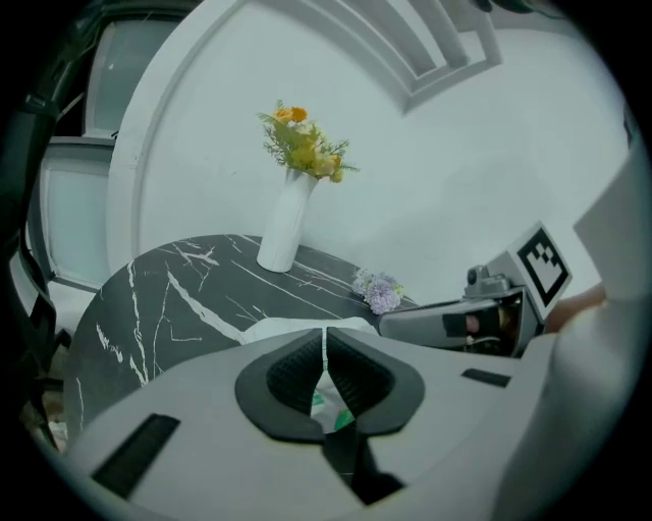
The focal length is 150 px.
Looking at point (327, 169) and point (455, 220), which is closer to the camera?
point (327, 169)

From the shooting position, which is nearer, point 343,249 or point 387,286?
point 387,286

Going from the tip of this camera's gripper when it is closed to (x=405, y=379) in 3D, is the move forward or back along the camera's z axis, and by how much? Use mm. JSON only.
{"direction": "back", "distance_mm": 64}

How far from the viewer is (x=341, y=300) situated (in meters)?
0.361

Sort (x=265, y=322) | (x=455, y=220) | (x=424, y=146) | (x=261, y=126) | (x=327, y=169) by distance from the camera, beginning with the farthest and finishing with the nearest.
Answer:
1. (x=424, y=146)
2. (x=455, y=220)
3. (x=261, y=126)
4. (x=327, y=169)
5. (x=265, y=322)

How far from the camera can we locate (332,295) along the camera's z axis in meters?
0.367

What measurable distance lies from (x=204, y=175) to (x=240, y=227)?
219 mm

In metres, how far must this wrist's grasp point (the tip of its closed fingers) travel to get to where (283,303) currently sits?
0.184

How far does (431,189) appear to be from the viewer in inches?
21.29

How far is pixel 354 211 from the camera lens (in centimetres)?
73.9

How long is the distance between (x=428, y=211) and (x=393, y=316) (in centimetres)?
60.8

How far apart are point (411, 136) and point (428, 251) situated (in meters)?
0.613

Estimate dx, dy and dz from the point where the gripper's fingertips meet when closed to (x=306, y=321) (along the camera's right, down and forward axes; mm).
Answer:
(-33, 30, 81)

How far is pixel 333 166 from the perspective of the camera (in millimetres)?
292

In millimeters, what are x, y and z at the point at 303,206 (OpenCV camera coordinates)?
(-51, -118, 340)

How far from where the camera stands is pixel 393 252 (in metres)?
0.649

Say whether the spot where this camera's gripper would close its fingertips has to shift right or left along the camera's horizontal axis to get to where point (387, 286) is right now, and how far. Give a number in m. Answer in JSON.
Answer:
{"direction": "right", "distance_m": 0.149}

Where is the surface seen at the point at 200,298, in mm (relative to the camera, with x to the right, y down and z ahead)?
(-191, 63, 192)

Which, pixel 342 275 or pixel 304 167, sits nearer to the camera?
pixel 304 167

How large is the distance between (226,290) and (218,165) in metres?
0.428

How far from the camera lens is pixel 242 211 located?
0.498 meters

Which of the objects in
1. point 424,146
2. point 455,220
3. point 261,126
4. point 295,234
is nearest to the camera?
point 295,234

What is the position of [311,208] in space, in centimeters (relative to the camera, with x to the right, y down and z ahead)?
(-6.0, -20.8, 62.7)

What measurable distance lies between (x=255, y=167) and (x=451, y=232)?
2.447ft

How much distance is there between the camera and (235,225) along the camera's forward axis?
0.503 meters

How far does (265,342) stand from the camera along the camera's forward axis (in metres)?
0.083

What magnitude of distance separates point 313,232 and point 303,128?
0.454 m
